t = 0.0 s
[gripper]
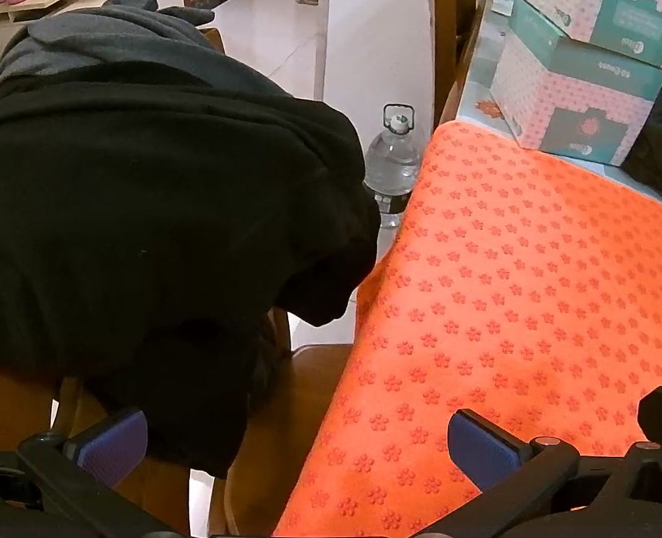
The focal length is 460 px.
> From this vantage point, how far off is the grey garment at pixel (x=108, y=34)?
It's roughly 22.0 centimetres from the lens.
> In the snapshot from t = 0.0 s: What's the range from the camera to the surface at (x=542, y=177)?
It's 46.0 centimetres away.
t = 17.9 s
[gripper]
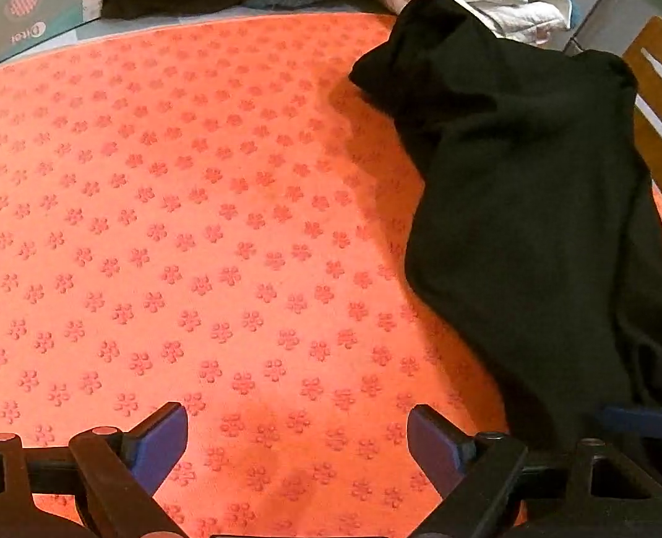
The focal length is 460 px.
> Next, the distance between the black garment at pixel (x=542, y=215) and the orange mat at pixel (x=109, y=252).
Straight line: 29.9 centimetres.
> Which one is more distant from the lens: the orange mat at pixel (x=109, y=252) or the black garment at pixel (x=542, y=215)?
That's the black garment.
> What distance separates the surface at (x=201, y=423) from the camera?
Approximately 20.2 centimetres.
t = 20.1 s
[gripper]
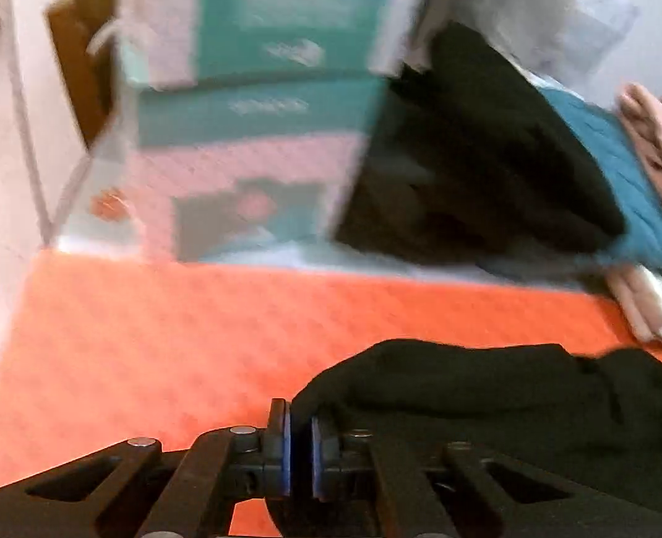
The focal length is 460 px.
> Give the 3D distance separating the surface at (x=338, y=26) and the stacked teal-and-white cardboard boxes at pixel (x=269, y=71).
About 4.8 centimetres.
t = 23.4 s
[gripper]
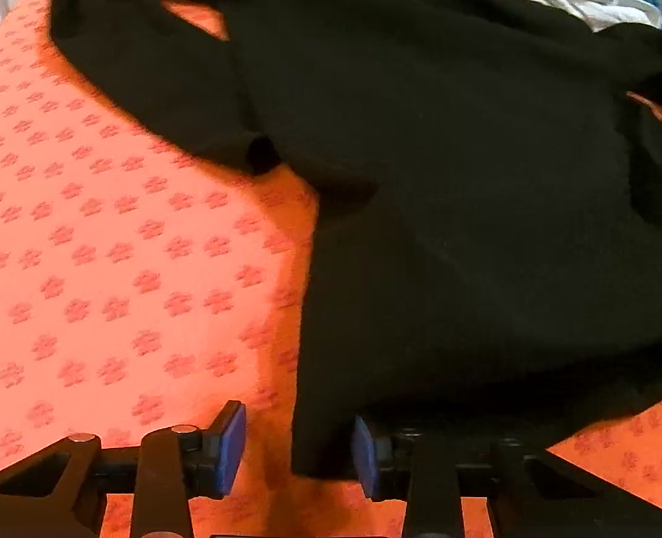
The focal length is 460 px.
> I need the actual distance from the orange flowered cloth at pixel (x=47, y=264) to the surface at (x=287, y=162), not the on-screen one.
Estimated: 12.1 centimetres.
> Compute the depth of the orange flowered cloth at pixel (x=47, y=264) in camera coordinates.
17.2 centimetres or so.
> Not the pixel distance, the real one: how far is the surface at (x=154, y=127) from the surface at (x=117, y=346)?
Estimated: 12.9 centimetres.
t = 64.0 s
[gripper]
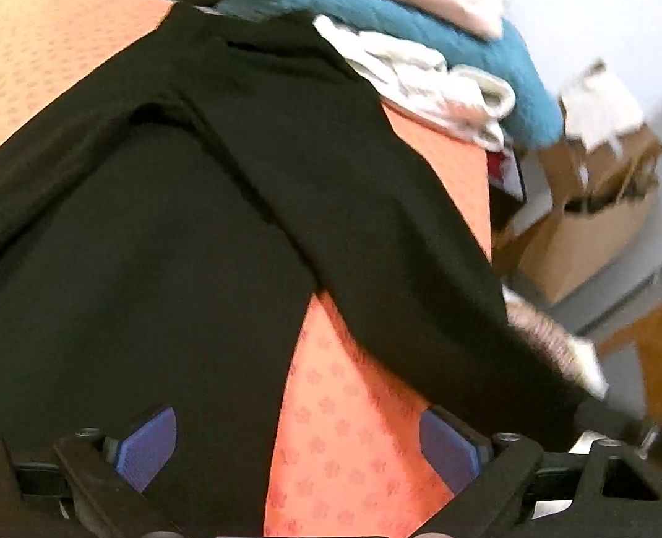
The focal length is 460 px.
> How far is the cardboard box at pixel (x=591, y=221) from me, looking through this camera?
It's about 84.0 centimetres away.
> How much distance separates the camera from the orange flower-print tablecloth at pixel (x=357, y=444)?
I'd say 29.3 centimetres.
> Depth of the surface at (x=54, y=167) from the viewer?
It's 31.4 centimetres away.
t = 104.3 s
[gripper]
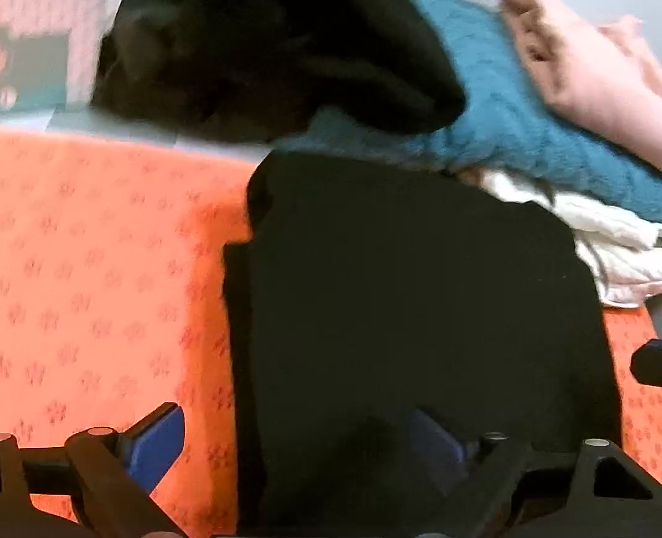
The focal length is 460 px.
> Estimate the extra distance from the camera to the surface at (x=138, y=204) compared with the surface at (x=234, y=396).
The gap is 4.3 centimetres.
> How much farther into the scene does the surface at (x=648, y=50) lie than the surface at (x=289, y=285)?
17.9 centimetres, approximately.
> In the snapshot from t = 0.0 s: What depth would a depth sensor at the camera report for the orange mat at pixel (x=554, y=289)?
Maybe 36.4 centimetres.
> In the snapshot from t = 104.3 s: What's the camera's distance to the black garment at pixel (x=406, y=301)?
It's about 18.8 centimetres away.
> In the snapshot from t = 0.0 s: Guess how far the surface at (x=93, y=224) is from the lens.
That's 19.3 centimetres.
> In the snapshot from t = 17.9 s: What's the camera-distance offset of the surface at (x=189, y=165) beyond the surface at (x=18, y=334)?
Roughly 8.8 centimetres.
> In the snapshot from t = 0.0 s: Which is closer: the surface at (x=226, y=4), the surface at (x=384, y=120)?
The surface at (x=384, y=120) is the nearer one.
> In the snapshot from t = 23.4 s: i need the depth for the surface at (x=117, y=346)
The depth is 16.0 centimetres.
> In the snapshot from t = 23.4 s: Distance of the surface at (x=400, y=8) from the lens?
31.9 centimetres or so.
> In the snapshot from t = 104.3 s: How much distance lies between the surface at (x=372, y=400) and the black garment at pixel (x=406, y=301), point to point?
About 4.5 centimetres, straight-line.
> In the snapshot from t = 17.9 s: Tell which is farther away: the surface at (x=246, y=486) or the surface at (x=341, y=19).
The more distant is the surface at (x=341, y=19).
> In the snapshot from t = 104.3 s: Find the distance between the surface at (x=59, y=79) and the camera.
Roughly 25.2 centimetres.
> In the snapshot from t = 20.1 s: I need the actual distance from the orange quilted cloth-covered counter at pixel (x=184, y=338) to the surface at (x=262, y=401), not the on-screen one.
Straight line: 6.7 centimetres.
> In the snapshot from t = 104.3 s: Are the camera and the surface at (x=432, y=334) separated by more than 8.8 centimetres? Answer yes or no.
yes
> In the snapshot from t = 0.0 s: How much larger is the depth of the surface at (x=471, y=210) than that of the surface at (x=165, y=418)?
10.9 centimetres behind.
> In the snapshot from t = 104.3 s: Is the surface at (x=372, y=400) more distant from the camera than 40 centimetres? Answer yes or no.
no
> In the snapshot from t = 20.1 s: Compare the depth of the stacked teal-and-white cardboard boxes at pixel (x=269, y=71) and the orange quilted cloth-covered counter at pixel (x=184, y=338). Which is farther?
Probably the orange quilted cloth-covered counter.
